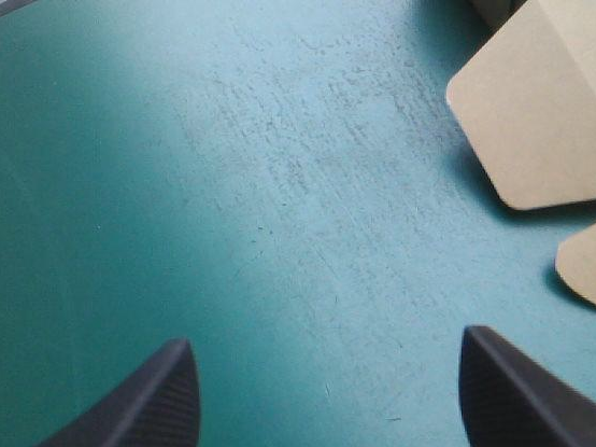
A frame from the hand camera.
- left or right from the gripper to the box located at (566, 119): Right
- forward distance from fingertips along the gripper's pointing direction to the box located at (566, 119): 27 centimeters
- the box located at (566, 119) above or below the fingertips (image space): Above
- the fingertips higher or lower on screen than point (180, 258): Lower
